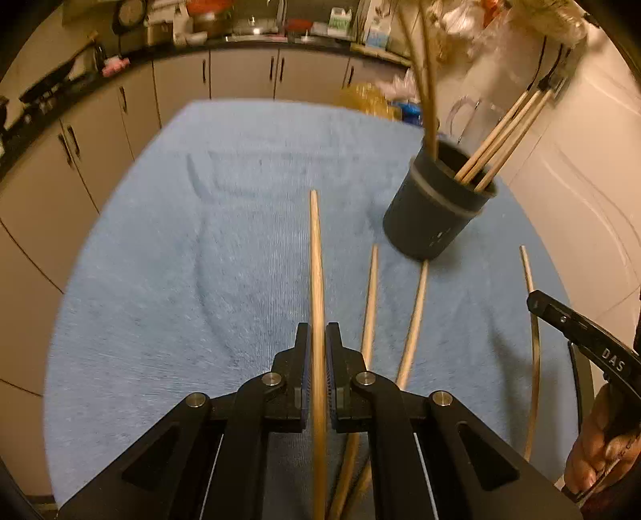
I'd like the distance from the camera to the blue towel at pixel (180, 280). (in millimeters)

172

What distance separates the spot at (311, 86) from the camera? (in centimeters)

105

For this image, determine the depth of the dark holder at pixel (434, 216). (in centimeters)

19

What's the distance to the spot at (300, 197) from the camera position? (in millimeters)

248

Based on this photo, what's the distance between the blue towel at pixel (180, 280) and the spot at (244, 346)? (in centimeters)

7

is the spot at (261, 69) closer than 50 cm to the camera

nope

